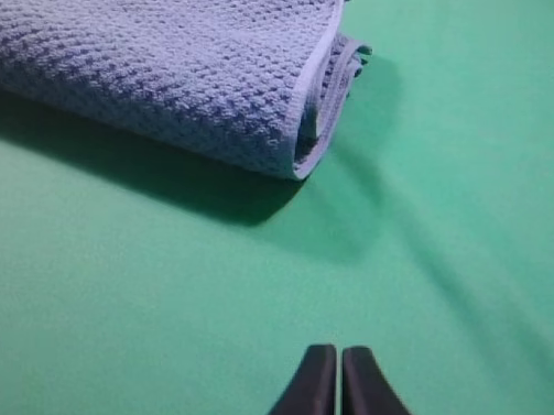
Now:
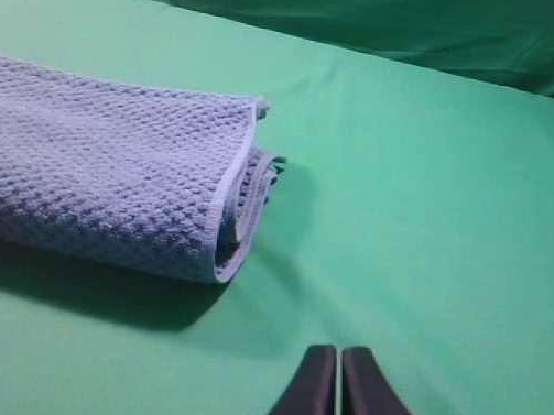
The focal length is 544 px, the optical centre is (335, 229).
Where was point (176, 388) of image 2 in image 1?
[250, 283]
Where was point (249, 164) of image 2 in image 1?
[333, 51]
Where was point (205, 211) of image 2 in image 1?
[287, 99]
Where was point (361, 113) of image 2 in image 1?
[456, 5]
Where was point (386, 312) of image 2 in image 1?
[472, 227]
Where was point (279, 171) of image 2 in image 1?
[363, 62]
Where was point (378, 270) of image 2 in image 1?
[466, 181]
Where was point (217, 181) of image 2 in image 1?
[301, 65]
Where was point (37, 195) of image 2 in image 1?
[112, 67]
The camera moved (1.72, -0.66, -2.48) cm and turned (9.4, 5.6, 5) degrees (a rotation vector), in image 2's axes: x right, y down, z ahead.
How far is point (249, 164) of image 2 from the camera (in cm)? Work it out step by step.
Match in image 1: (333, 51)
Lens distortion: small
Corrected for the turn = (333, 51) rotated by (-9.4, -5.6, -5) degrees = (269, 148)
Parallax in x = 269 - 249 = 20 px
Pixels from centre = 269 - 335 = -66 px
Depth = (focal length · move right - pixels from centre · move ahead) / parallax = (544 · 1.72 - (-66) · (-2.48)) / 20 = (935.68 - 163.68) / 20 = 772 / 20 = 38.6 cm
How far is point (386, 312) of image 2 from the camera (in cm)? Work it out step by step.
Match in image 1: (472, 227)
Lens distortion: small
Corrected for the turn = (472, 227) rotated by (-9.4, -5.6, -5) degrees = (421, 306)
Parallax in x = 421 - 386 = 35 px
Pixels from centre = 421 - 335 = 86 px
Depth = (focal length · move right - pixels from centre · move ahead) / parallax = (544 · 1.72 - 86 · (-2.48)) / 35 = (935.68 - (-213.28)) / 35 = 1148.96 / 35 = 32.8 cm
